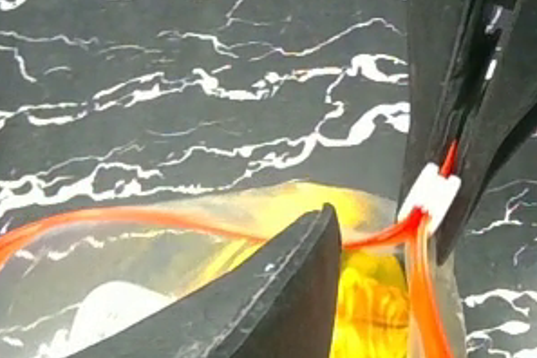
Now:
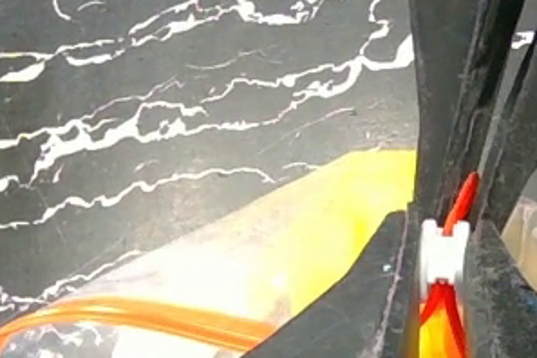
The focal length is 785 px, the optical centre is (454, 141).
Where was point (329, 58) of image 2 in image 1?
[286, 133]
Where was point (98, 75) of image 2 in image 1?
[58, 135]
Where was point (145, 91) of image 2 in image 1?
[104, 152]
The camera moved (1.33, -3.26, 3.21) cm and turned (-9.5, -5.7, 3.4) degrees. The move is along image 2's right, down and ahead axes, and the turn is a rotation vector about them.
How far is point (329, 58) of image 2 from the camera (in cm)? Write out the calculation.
Match in image 1: (286, 133)
Lens distortion: small
Corrected for the turn = (286, 133) rotated by (9.5, 5.7, -3.4) degrees = (360, 10)
Parallax in y = 10 - 58 = -48 px
Pixels from centre = 10 - 141 = -131 px
Depth = (focal length * move down - pixels from centre * move ahead) / parallax = (785 * (-3.26) - (-131) * 3.21) / (-48) = (-2559.1 - (-420.51)) / (-48) = -2138.59 / (-48) = 44.6 cm
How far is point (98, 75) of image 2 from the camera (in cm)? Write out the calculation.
Match in image 1: (58, 135)
Lens distortion: small
Corrected for the turn = (58, 135) rotated by (9.5, 5.7, -3.4) degrees = (144, 27)
Parallax in y = 27 - 75 = -48 px
Pixels from centre = 27 - 141 = -114 px
Depth = (focal length * move down - pixels from centre * move ahead) / parallax = (785 * (-3.26) - (-114) * 3.21) / (-48) = (-2559.1 - (-365.94)) / (-48) = -2193.16 / (-48) = 45.7 cm
